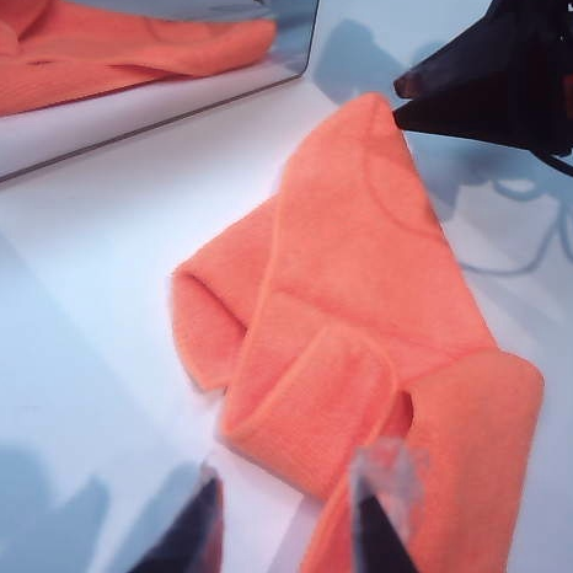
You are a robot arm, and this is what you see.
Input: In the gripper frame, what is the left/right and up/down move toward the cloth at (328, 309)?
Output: right: 0.1 inches, then down: 2.3 inches
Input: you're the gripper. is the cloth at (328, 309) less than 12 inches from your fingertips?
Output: yes
